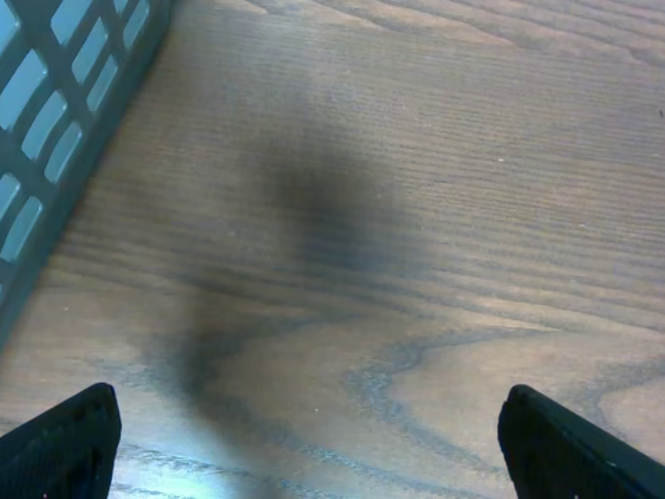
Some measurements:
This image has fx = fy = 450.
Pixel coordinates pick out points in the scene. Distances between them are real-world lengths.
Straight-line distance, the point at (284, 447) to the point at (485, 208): 16.5 centimetres.
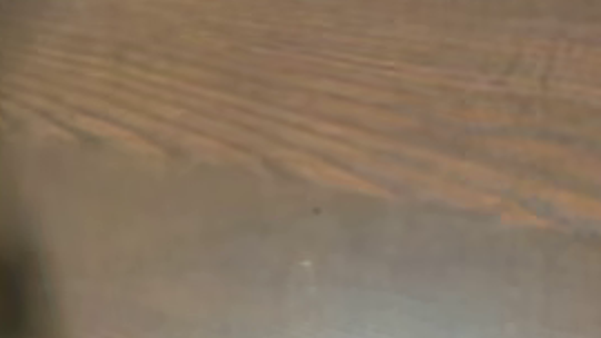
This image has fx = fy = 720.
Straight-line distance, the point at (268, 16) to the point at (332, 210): 15.1 centimetres.
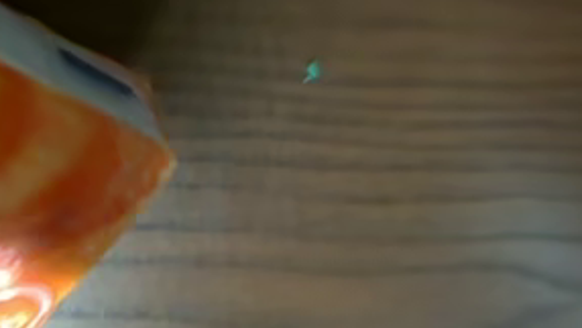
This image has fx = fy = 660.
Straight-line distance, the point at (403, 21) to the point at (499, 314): 9.4 centimetres.
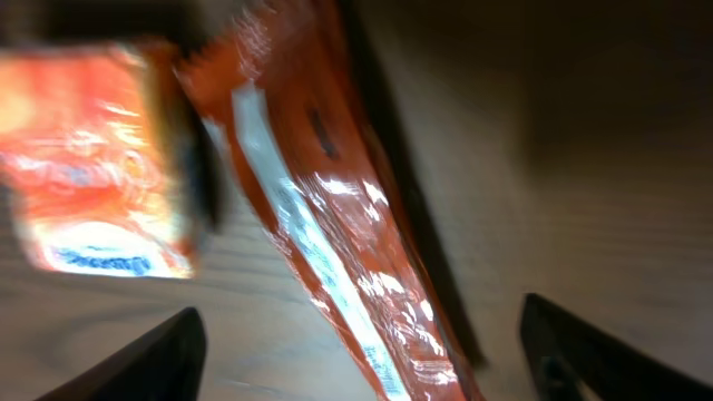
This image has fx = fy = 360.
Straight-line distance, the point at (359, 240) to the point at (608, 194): 8.7 centimetres.
